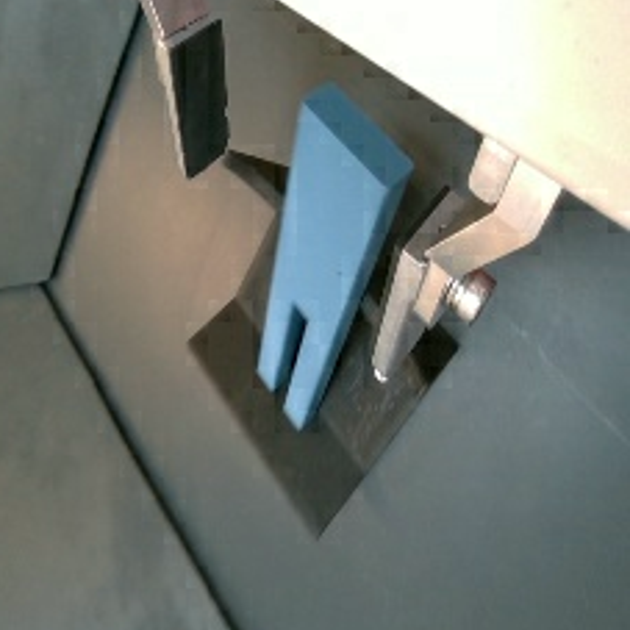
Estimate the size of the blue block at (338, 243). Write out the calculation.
Physical span ≈ 13.5 cm
Edge pixels: (311, 414), (360, 112)
Span in pixels = sqrt((360 - 311)^2 + (414 - 112)^2) = 306 px
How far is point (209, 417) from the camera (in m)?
0.324
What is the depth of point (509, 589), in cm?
22.4
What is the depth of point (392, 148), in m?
0.142
